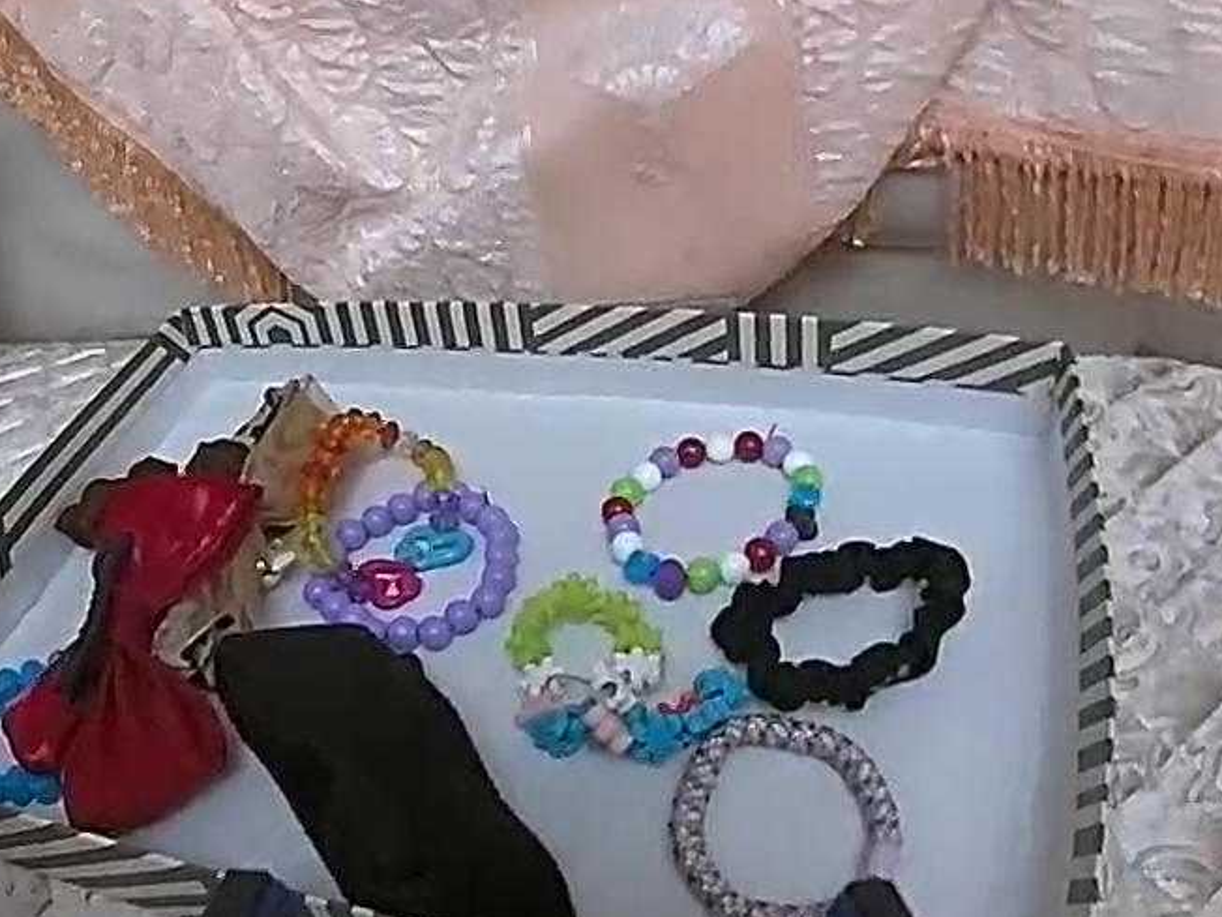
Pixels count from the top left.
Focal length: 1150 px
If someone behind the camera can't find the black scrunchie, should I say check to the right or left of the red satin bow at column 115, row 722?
right
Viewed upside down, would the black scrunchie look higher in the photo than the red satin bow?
no
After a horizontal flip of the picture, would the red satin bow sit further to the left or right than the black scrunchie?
right
